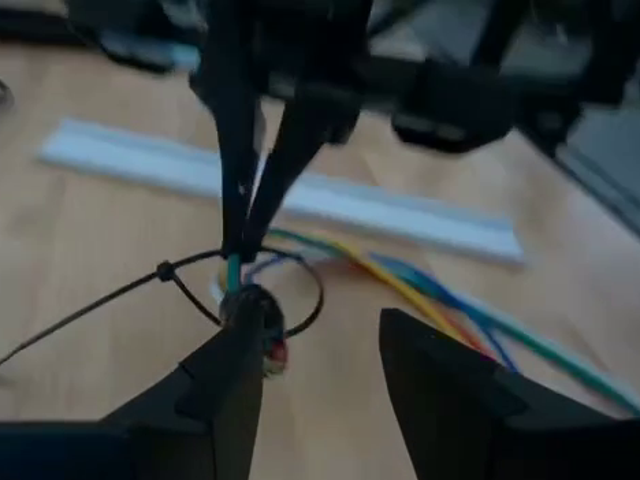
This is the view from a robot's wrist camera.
How far away along the pointing direction is the white strip at <89, 148> from the gripper fingertips?
1: 51 cm
2: 26 cm
-> 2: 26 cm
L/R offset to the white strip at <89, 148> from the tips?
1: 17 cm right
2: 17 cm left
-> 2: 17 cm left
How big a vertical shift, in the end effector's frame, aims the gripper at the white strip at <89, 148>? Measure in centimeters.
-> 1 cm up.
